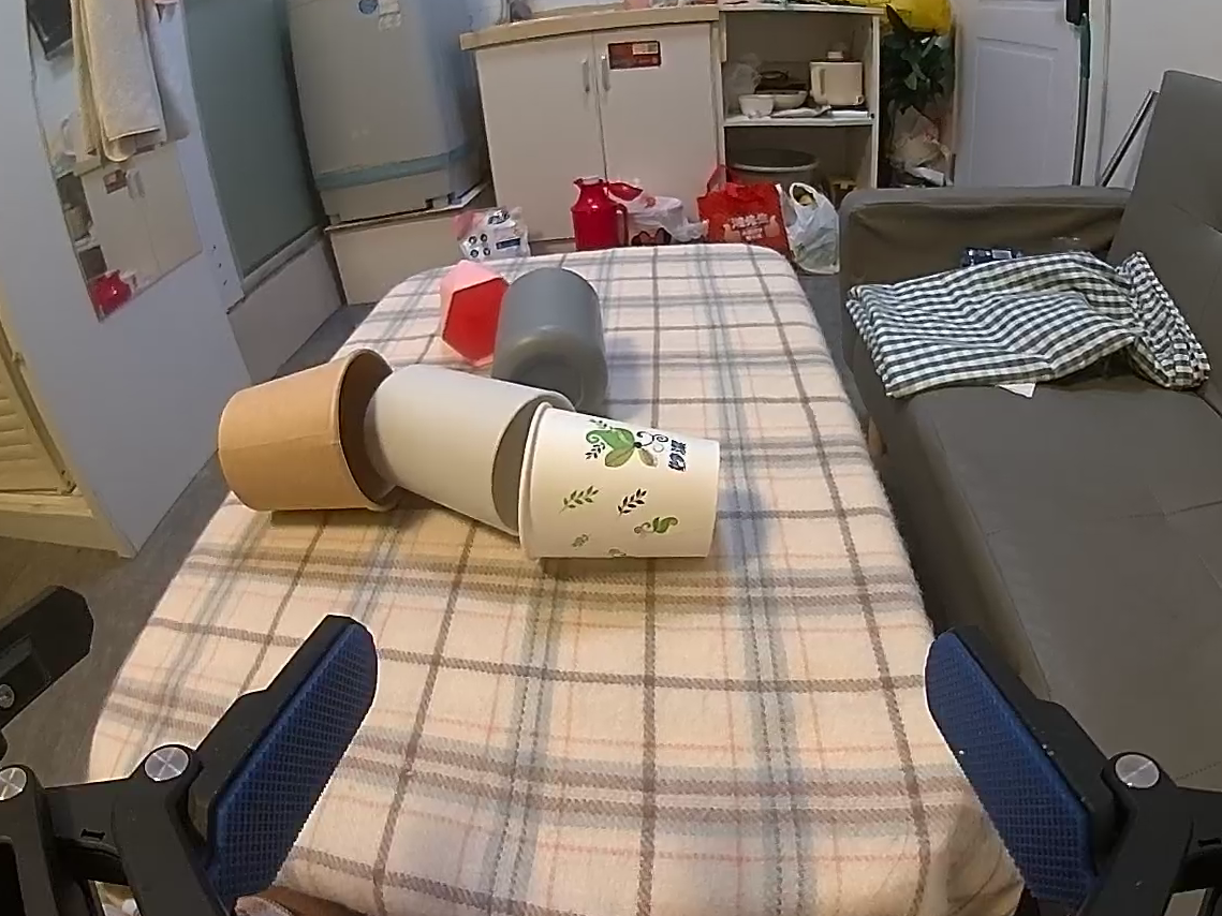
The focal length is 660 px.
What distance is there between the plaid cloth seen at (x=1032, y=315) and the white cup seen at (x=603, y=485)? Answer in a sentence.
Taking depth into account, the plaid cloth seen at (x=1032, y=315) and the white cup seen at (x=603, y=485) are 30.9 inches apart.
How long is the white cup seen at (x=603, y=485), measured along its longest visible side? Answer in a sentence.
The estimate for the length of the white cup seen at (x=603, y=485) is 3.1 inches.
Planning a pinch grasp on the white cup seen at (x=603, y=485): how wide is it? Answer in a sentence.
In reality, the white cup seen at (x=603, y=485) is 2.2 inches wide.
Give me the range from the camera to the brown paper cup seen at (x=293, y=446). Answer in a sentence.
Seen from the camera, the brown paper cup seen at (x=293, y=446) lies at a depth of 11.6 inches.
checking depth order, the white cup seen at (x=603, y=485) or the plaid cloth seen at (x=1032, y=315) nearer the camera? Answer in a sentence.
The nearer to the camera, of the white cup seen at (x=603, y=485) and the plaid cloth seen at (x=1032, y=315), is the white cup.
